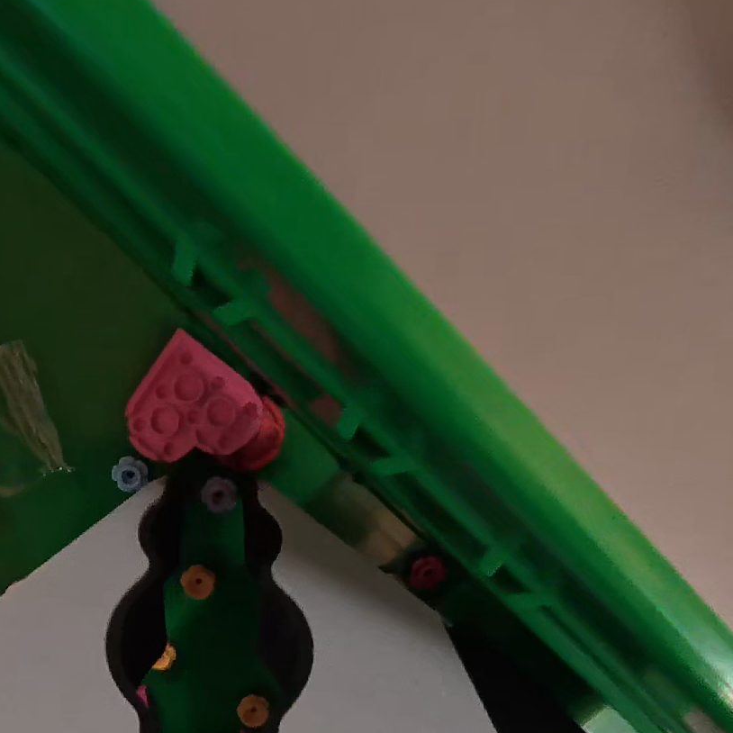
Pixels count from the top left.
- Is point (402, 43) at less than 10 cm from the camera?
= No
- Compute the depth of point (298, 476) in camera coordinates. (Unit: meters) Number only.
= 0.152
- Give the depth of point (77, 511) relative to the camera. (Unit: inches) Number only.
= 5.7
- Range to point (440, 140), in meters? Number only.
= 0.155
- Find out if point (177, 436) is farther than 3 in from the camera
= Yes
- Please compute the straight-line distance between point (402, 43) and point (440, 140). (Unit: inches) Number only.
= 0.7
